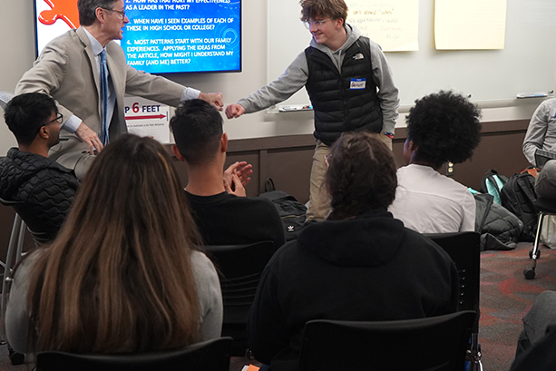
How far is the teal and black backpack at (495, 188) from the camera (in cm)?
575.0
